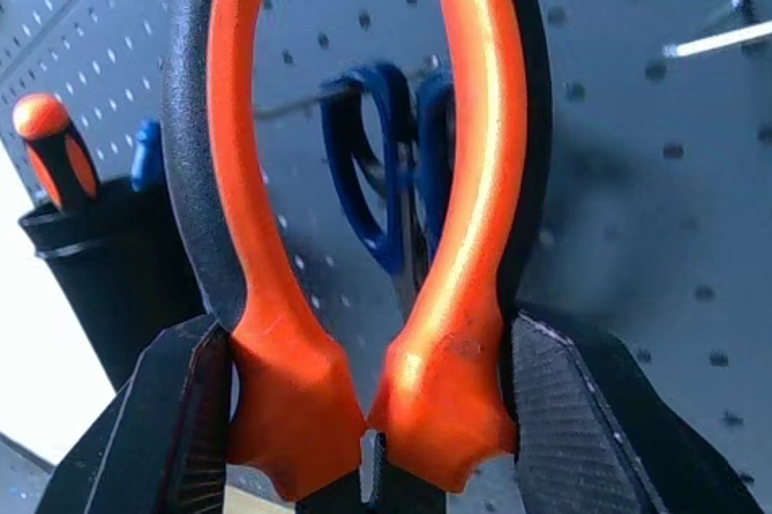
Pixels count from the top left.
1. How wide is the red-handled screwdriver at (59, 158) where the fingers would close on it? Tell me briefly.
The width across the red-handled screwdriver at (59, 158) works out to 2.6 centimetres.
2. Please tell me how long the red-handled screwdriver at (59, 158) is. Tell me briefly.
At its longest, the red-handled screwdriver at (59, 158) measures roughly 5.5 centimetres.
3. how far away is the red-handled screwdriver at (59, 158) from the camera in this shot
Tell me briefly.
The distance between the lens and the red-handled screwdriver at (59, 158) is 29.3 centimetres.
